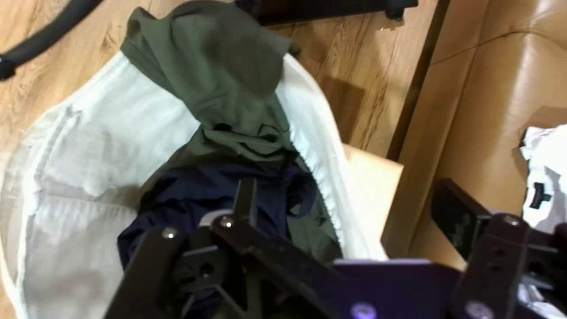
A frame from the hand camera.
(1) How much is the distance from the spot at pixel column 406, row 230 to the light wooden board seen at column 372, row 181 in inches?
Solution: around 11.7 inches
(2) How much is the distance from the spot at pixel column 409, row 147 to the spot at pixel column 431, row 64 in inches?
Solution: around 10.9 inches
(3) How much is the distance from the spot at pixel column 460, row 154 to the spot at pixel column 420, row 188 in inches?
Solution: around 5.9 inches
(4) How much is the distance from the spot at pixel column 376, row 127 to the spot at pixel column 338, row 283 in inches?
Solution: around 43.3 inches
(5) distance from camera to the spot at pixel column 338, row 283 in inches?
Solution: around 3.0 inches
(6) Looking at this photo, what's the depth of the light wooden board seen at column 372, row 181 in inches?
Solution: around 25.4 inches
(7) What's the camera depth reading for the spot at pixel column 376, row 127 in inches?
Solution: around 44.3 inches
